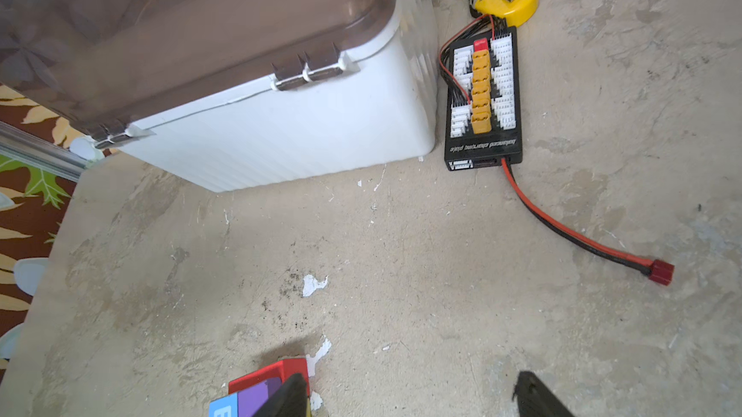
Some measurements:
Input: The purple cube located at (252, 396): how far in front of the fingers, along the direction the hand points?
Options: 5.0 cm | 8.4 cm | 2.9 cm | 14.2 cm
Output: 8.4 cm
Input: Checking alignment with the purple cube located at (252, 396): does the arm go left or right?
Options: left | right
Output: left
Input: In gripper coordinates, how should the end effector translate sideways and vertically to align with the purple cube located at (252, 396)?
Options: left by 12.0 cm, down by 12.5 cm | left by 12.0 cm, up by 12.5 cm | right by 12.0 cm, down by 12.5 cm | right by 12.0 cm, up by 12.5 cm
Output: left by 12.0 cm, down by 12.5 cm
